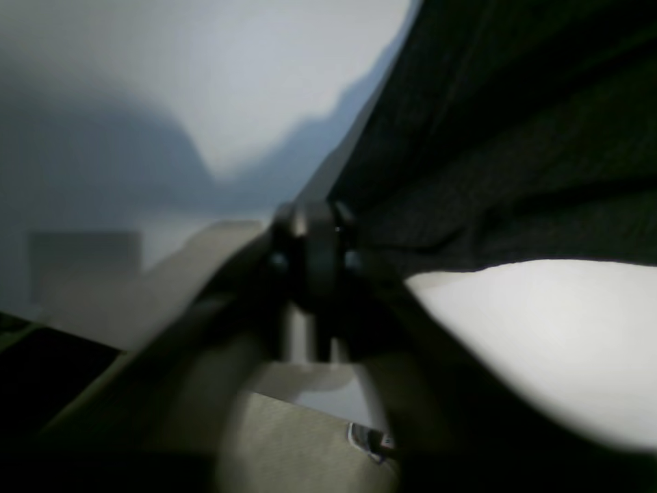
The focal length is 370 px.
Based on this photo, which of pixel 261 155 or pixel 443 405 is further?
pixel 261 155

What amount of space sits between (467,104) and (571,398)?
144 millimetres

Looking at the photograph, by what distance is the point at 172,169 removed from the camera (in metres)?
0.161

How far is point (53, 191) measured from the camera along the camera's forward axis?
0.534 ft

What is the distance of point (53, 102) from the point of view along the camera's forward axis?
0.158m

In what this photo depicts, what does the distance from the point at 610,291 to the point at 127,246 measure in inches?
8.67

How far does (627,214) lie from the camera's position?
155 mm

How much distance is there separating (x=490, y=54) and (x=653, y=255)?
0.105 meters

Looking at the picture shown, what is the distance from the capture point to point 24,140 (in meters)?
0.160

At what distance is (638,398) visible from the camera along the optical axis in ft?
0.590

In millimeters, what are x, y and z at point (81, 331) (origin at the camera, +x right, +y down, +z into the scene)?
(-118, 41, 171)

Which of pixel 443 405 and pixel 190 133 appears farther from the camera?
pixel 190 133

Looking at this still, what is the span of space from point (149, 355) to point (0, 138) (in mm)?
166

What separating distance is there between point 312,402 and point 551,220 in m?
0.133

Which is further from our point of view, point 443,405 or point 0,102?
point 0,102

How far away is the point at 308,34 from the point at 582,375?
0.645ft

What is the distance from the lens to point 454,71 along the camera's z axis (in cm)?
14.1

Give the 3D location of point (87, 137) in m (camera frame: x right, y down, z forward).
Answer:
(-0.107, -0.048, 0.160)

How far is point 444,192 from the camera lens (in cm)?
14.9

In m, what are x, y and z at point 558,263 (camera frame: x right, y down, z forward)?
(0.102, 0.008, 0.170)

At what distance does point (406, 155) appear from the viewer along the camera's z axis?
0.148m
